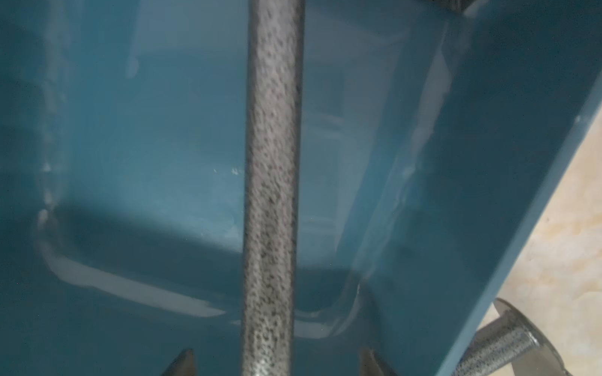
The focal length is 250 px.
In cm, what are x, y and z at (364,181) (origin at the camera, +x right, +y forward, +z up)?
(4.1, 17.3, 0.3)

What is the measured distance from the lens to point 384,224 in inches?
6.99

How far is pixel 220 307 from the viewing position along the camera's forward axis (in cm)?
16.7

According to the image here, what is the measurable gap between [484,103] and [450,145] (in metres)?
0.023

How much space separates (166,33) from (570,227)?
30.1cm

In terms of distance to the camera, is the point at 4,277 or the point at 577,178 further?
the point at 577,178

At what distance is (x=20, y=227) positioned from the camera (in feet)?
0.409

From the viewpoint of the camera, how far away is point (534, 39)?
12.8 centimetres

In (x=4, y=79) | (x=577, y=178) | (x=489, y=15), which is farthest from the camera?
(x=577, y=178)

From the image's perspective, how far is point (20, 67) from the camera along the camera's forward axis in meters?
0.116

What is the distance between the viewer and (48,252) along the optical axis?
13.7 cm

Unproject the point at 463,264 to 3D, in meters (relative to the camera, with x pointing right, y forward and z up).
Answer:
(0.076, 0.124, -0.034)

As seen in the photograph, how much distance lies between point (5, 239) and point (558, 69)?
26.7cm

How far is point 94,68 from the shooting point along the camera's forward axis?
13.5cm

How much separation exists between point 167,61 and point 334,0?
0.098 m

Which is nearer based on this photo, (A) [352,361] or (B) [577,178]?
(A) [352,361]

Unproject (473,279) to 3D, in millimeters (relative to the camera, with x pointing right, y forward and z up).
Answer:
(77, 117, -39)

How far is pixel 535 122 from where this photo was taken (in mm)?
116

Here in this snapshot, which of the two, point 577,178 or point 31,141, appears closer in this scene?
point 31,141

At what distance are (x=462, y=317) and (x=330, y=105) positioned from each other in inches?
4.84

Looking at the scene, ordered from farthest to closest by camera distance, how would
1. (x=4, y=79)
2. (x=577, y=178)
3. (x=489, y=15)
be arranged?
(x=577, y=178)
(x=489, y=15)
(x=4, y=79)

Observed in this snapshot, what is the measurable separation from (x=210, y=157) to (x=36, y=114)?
0.091m

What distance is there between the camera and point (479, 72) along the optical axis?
149 mm
